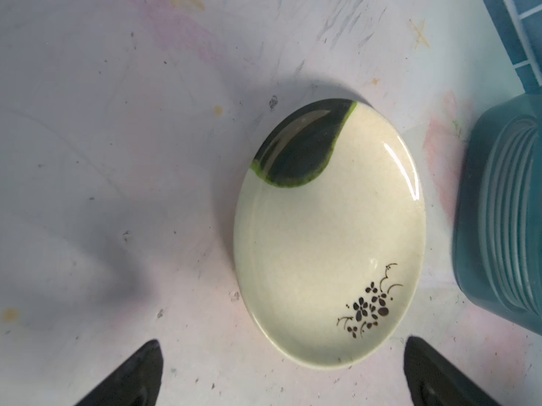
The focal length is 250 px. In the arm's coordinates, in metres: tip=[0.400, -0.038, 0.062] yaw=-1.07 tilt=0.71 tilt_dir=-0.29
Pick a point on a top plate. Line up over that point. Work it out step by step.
Top plate: at (329, 215)
Where the gripper would land: (244, 306)
Offset right in the image ~ 0.063 m
Offset up in the image ~ 0.042 m
Image right, in the arm's axes = (cos(yaw), sin(yaw)) = (cos(-1.07), sin(-1.07)) = (0.480, -0.877)
Image up, in the arm's axes = (-sin(yaw), cos(yaw)) = (0.877, 0.480)
Move = offset right * image right + offset up * image up = 0.063 * (0.480, -0.877) + 0.042 * (0.877, 0.480) = (0.067, -0.035) m
Goal = tip + move = (0.400, -0.038) + (0.067, -0.035) = (0.467, -0.073) m
Distance to move = sqrt(0.067**2 + (-0.035)**2) = 0.076 m
Lined up to begin with (within 0.02 m)? 0.076 >= 0.02, so no
